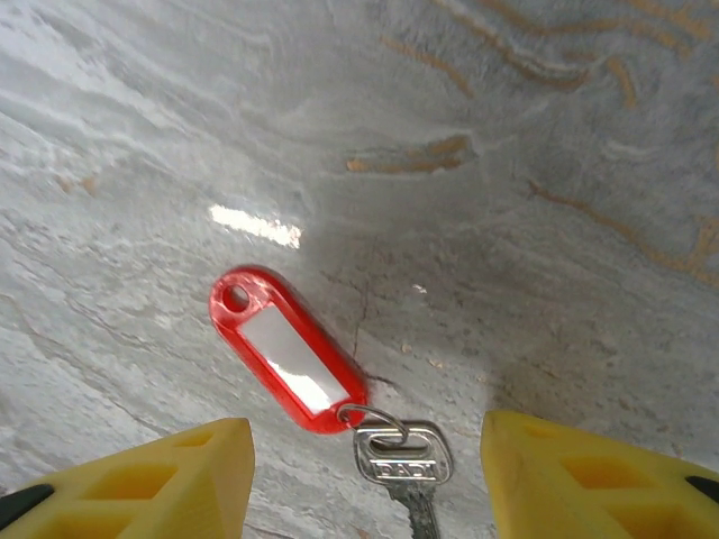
Query: A mislabeled point sits on the red key at (258,314) although it was supposed to mark the silver key at (416,466). Is the mistake an offset to the right or left?
Result: left
Query: If the silver key at (416,466) is going to bump into the red key at (258,314) by moving sideways, it has to move which way in the picture, right or left?
Result: left
Query: If a level laser beam moves downward across the image from its top, which of the red key at (258,314) or the silver key at (416,466) does it cross first?
Result: the red key
